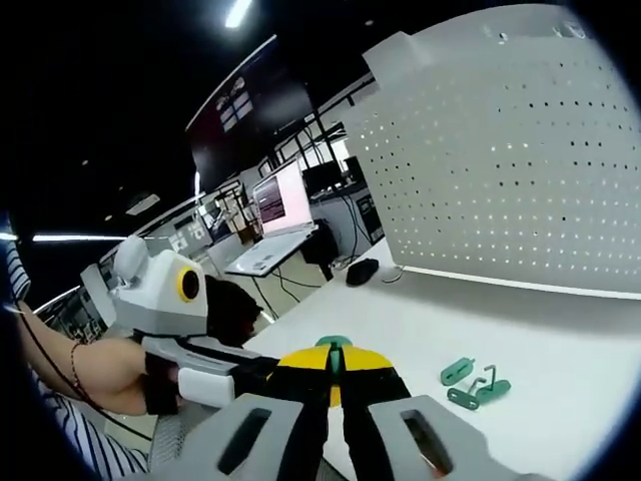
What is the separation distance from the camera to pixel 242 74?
48.3cm

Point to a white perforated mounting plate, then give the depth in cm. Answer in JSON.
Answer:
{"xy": [501, 169], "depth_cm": 21.2}

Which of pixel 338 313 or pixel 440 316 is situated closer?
pixel 440 316

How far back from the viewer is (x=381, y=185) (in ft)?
1.34

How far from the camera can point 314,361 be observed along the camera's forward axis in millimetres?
84

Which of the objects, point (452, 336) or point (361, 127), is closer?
point (452, 336)

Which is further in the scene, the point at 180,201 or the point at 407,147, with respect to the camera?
the point at 180,201

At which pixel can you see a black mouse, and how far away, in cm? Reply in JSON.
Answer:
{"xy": [362, 269], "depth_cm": 53.6}

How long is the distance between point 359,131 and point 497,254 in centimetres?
34.0

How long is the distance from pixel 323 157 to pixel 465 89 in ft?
16.31

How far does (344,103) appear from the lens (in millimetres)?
3613

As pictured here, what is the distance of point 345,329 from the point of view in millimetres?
375

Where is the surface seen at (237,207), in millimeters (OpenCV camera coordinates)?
(-2019, -807, 4131)

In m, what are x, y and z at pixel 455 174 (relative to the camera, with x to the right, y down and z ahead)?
(0.190, -0.110, 0.277)

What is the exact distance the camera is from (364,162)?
412 millimetres

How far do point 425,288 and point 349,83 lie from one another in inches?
163.37

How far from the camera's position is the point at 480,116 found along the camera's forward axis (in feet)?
0.64

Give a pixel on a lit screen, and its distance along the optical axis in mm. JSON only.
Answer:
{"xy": [275, 206], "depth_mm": 791}

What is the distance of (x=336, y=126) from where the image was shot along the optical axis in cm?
422.0

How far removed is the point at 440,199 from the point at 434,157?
0.07 metres
